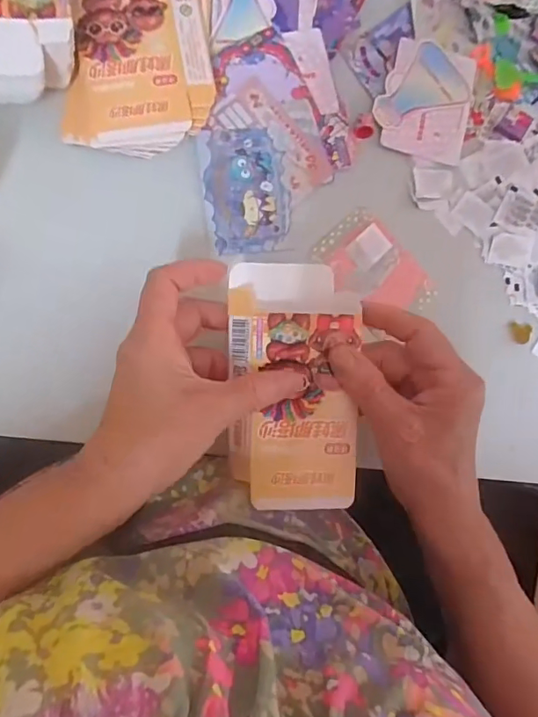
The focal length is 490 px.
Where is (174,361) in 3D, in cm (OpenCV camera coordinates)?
(-4.9, 0.2, 25.5)

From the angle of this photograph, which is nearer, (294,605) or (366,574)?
(294,605)

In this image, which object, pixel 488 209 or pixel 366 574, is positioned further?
pixel 488 209

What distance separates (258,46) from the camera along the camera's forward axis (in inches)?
13.77

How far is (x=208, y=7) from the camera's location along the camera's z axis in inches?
13.44

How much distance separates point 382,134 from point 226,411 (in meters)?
0.24

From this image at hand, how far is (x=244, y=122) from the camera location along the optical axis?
34.5 cm

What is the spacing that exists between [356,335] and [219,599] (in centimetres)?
16.1

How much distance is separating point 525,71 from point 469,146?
76mm

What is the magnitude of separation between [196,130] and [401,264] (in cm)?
17.2

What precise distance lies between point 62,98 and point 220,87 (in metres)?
0.11

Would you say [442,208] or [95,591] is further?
[442,208]

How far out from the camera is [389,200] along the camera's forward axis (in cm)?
36.4

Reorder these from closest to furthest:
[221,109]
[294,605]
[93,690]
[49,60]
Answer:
[93,690], [294,605], [49,60], [221,109]

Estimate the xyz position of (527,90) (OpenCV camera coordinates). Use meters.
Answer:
(0.200, -0.208, 0.381)

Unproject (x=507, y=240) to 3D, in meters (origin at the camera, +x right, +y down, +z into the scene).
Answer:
(0.180, -0.089, 0.371)

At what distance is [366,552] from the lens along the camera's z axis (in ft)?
1.08

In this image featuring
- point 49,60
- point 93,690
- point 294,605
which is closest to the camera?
point 93,690

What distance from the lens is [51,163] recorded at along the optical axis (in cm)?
32.3

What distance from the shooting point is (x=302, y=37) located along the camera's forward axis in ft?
1.17

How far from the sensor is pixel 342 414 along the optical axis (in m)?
0.30

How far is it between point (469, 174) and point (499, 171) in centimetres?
2.3

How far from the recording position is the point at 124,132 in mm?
319
